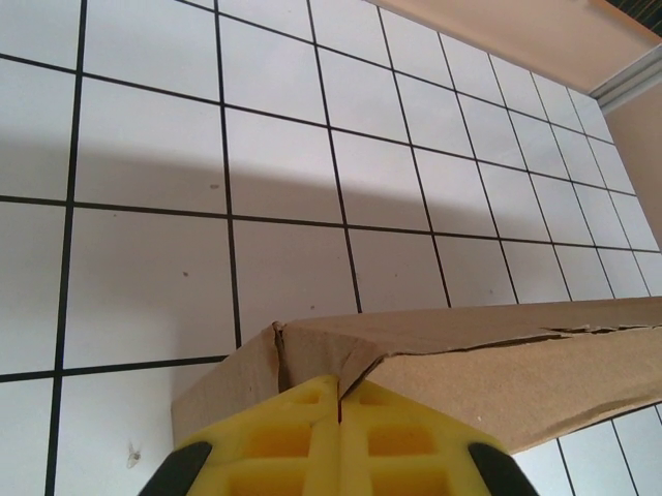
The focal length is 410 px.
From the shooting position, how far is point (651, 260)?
61.7 centimetres

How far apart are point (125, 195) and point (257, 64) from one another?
0.176m

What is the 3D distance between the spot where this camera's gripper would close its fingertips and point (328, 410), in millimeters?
20

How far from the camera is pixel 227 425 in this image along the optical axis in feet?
0.229

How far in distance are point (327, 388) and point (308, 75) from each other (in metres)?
0.364

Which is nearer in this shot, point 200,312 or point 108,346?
point 108,346

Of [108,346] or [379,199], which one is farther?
[379,199]

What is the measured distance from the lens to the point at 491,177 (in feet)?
1.585

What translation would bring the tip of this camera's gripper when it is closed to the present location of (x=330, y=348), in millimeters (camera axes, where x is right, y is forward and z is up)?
(-1, 5, 10)

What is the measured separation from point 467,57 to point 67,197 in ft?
1.704

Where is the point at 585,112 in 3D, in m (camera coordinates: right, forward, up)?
(0.441, 0.696, 0.238)

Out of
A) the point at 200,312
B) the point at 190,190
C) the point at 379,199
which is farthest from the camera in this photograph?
the point at 379,199

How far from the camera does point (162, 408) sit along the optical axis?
233 mm

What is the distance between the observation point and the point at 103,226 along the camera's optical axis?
253 mm

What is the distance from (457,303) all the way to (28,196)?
33.9 cm

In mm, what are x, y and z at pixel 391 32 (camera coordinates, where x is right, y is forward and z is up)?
(75, 486, 261)

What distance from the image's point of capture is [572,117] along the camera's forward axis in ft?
2.163

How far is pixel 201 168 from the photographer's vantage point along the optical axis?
11.82 inches

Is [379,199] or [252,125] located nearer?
[252,125]

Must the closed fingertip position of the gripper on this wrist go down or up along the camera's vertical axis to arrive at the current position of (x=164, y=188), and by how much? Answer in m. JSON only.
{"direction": "up", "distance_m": 0.077}

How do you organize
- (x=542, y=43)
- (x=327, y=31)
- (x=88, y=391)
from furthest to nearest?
(x=542, y=43), (x=327, y=31), (x=88, y=391)

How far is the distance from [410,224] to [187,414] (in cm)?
25.5

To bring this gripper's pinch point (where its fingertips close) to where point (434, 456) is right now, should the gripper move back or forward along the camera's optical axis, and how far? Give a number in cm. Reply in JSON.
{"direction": "back", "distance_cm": 3.2}

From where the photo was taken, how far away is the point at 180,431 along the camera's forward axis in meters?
0.223

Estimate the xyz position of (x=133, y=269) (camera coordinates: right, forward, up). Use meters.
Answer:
(-0.121, 0.253, -0.012)

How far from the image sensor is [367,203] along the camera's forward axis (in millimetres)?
370

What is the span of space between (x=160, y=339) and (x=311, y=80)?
0.274m
